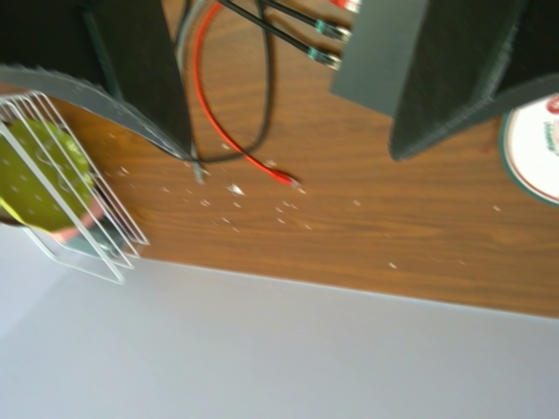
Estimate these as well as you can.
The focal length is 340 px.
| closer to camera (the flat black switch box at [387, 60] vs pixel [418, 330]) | the flat black switch box at [387, 60] |
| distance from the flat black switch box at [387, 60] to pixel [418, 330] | 0.42 metres |
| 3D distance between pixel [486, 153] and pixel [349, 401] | 0.39 metres |
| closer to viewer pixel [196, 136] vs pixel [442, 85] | pixel [442, 85] |
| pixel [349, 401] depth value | 0.49 metres |
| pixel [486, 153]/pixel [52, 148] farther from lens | pixel [52, 148] |
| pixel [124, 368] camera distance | 0.63 metres |
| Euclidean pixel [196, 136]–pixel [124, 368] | 0.46 metres |
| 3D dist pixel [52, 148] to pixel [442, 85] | 0.65 metres |
